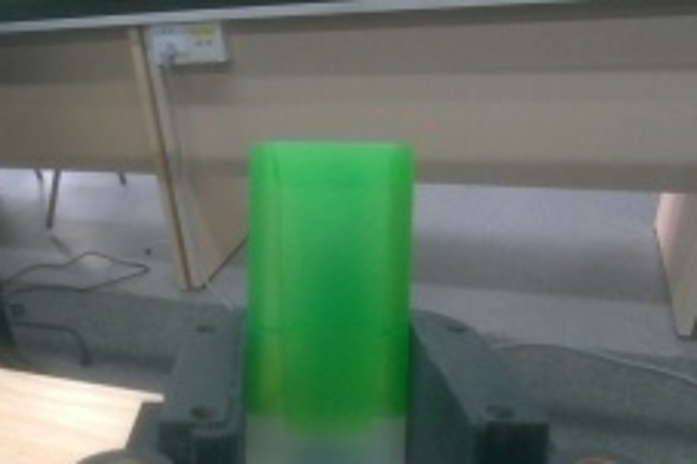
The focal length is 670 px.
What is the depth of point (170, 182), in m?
1.690
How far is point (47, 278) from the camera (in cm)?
205.7
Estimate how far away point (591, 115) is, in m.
1.265
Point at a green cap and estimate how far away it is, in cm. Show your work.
Location: (333, 188)
Endpoints: (324, 432), (333, 146)
Span in the image = sqrt((333 - 324)**2 + (432 - 146)**2) = 286 px
True span ~ 3.9 cm
Depth = focal length * true span / span in the image = 670 * 3.9 / 286 = 9.1 cm
